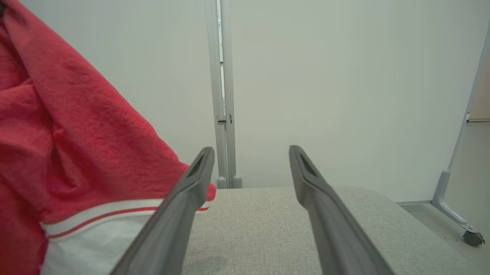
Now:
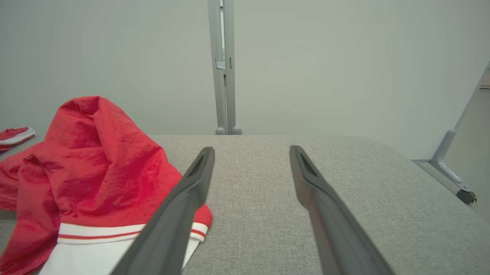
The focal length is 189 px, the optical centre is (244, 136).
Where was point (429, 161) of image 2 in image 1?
[430, 202]
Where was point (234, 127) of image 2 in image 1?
[235, 176]
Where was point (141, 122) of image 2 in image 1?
hidden
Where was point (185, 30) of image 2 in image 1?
[190, 91]
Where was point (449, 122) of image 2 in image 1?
[442, 162]
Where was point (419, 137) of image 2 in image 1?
[415, 179]
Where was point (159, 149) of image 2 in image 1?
hidden
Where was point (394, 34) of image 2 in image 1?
[375, 89]
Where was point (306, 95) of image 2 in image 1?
[301, 143]
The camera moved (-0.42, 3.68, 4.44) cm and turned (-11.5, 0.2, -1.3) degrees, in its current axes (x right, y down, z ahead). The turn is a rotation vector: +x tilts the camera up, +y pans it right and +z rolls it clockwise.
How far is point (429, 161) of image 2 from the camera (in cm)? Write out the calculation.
Match in image 1: (430, 202)
Lens distortion: too large to triangulate
Depth by eye: about 88.8 cm
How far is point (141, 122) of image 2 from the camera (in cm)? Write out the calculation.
Match in image 1: hidden, so can't triangulate
Depth by eye: about 75.1 cm
